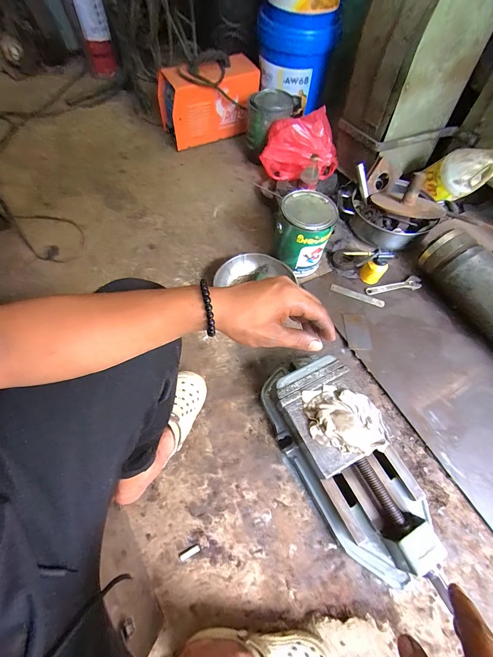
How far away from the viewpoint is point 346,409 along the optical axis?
0.612 m

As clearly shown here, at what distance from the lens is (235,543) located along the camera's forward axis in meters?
0.602

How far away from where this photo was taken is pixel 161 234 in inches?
41.17

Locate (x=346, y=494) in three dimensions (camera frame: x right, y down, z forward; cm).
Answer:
(21.2, 35.2, 60.7)

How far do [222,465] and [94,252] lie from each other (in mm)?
851

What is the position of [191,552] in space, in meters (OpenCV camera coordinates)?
(-0.113, 0.463, 0.591)

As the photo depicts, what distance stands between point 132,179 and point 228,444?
3.790ft

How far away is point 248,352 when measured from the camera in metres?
0.816

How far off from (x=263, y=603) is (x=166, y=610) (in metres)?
0.187

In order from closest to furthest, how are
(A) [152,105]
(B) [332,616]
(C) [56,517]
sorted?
(C) [56,517]
(B) [332,616]
(A) [152,105]

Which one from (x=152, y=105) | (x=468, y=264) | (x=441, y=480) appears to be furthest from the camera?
(x=152, y=105)

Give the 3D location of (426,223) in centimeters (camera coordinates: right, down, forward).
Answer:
(60.9, -35.6, 96.7)

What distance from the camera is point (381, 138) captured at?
37.83 inches

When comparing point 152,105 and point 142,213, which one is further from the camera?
point 152,105

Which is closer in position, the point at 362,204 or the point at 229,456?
the point at 229,456

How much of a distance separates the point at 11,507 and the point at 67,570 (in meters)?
0.081

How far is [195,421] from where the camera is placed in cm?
71.7

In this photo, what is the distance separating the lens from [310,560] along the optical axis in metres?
0.597

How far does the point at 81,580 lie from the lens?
0.279m

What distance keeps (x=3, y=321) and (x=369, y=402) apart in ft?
2.093

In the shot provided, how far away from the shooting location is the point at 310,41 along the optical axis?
1069mm

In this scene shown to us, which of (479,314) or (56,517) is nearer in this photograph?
(56,517)

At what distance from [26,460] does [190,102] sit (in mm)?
1342
